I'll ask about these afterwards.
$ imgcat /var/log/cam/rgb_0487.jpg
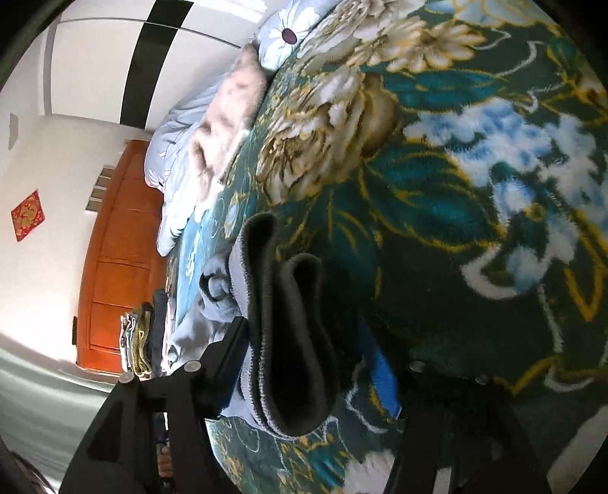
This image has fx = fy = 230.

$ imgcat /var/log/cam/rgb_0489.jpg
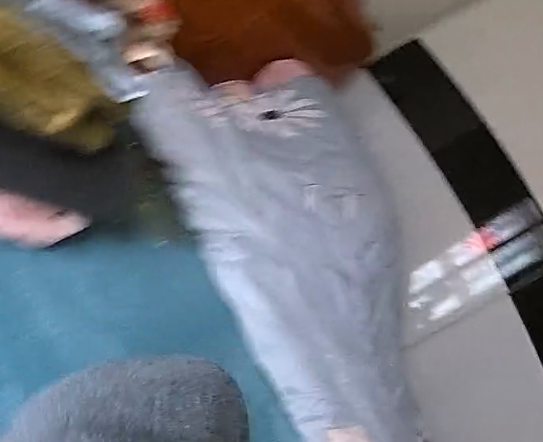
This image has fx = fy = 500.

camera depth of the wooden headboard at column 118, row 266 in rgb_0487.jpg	111.9 centimetres
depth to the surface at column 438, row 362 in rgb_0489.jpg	181.4 centimetres
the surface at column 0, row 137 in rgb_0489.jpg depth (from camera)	31.3 centimetres
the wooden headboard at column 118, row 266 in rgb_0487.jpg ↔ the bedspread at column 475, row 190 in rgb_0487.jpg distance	161.6 centimetres
